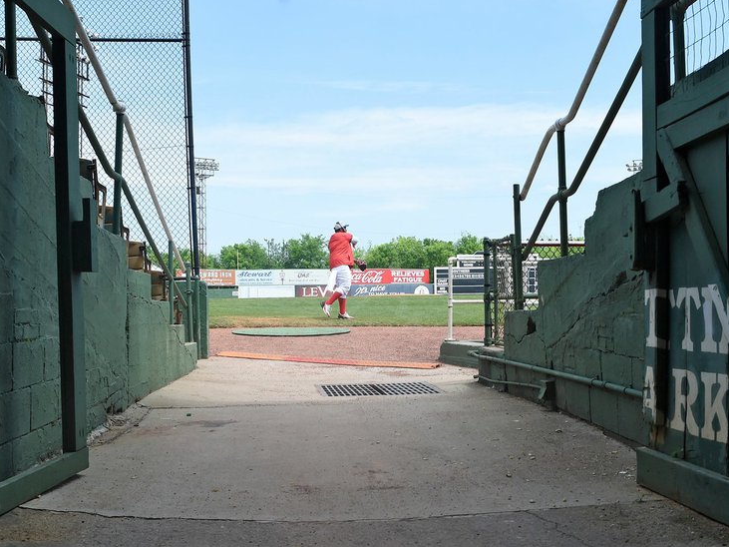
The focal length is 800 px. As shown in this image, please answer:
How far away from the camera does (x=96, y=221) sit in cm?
473

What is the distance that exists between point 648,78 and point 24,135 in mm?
3306

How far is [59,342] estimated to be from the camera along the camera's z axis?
453cm

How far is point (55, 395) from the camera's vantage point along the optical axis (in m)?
4.55

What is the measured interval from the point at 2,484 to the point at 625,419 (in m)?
3.68

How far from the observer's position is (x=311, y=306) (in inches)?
1167

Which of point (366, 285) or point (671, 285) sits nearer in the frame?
point (671, 285)

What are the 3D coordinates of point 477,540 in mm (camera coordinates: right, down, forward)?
(467, 1105, 3329)

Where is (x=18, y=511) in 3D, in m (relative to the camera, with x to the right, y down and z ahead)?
(-1.58, 1.09, 3.65)

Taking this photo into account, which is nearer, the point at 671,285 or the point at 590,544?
the point at 590,544

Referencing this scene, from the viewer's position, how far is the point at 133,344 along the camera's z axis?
7.00 meters

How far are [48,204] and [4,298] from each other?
774 millimetres

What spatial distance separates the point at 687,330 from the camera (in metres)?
3.89

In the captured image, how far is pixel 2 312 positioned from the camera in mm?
3810

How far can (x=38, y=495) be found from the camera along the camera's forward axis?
12.9 feet

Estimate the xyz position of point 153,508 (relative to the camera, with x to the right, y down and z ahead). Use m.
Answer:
(-1.01, 1.12, 3.81)

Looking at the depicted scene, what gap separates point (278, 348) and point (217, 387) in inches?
196

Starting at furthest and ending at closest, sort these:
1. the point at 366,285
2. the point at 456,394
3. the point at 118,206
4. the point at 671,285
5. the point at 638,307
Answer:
the point at 366,285
the point at 456,394
the point at 118,206
the point at 638,307
the point at 671,285

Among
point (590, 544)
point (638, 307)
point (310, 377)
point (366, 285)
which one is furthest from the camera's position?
point (366, 285)

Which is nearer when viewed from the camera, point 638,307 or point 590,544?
point 590,544

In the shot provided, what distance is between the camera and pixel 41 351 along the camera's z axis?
4335 millimetres

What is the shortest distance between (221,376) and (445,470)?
5.54 m

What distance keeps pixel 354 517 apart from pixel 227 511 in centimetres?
60
